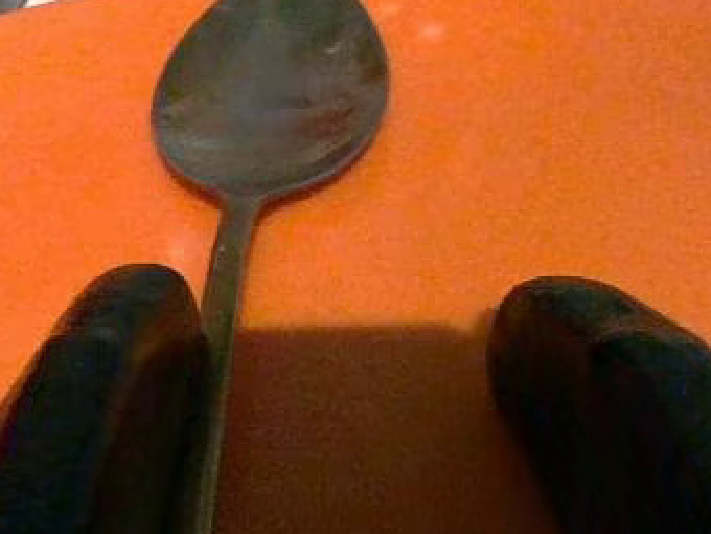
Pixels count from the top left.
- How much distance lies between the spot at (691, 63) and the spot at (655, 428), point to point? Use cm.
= 8.6
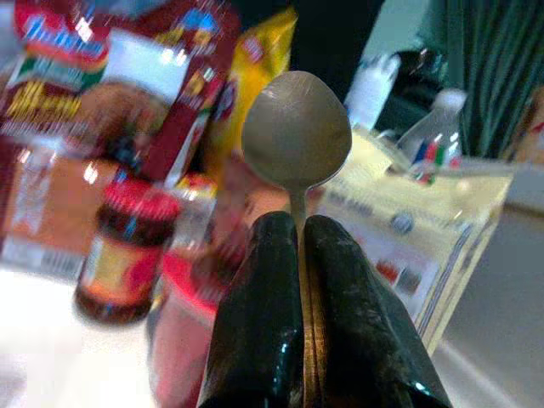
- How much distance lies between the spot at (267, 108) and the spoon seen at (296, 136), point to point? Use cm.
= 1.6
